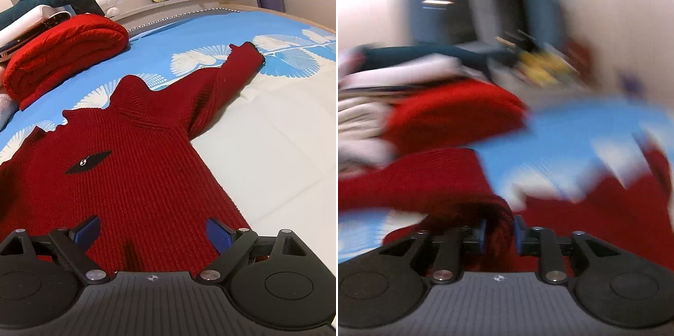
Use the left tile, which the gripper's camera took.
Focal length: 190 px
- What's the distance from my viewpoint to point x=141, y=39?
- Close to 782 mm.
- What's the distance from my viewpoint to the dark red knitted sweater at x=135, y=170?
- Close to 238 mm.
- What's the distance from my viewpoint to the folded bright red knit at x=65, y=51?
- Close to 592 mm.
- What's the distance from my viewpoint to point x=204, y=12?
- Close to 977 mm.
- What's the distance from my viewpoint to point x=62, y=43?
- Close to 552 mm.
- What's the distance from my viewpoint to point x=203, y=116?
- Close to 270 mm.
